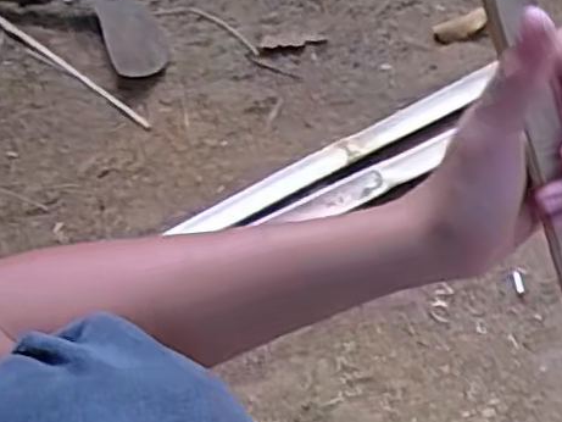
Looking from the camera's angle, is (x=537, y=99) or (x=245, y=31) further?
(x=245, y=31)

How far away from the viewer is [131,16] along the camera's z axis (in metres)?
1.06

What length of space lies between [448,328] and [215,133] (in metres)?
0.37

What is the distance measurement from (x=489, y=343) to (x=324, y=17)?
521 millimetres

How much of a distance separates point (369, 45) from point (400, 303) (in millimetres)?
399

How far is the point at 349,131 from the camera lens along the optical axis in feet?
3.39

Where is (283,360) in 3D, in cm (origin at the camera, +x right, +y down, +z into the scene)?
(0.2, 15.4, 82.3)

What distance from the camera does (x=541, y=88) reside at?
1.132 ft

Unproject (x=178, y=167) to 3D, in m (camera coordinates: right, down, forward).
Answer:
(-0.122, -0.052, 0.956)

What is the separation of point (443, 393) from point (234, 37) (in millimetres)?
543

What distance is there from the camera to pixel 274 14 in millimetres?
1140

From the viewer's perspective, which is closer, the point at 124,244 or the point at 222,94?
the point at 124,244

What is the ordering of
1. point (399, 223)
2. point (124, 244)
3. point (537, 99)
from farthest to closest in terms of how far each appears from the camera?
point (124, 244), point (399, 223), point (537, 99)

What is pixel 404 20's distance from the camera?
112.0 centimetres

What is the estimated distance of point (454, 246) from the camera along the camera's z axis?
391mm

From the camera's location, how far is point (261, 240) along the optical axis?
16.19 inches

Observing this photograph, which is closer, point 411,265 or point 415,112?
point 411,265

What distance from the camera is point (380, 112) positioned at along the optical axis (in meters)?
1.04

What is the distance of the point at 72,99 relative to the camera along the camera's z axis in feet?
3.36

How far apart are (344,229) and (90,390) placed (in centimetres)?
16.2

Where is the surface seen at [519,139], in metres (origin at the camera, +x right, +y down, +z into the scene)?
(0.106, -0.032, 0.362)

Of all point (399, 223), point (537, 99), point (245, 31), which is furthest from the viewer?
point (245, 31)

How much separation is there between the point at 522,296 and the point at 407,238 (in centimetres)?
54.2
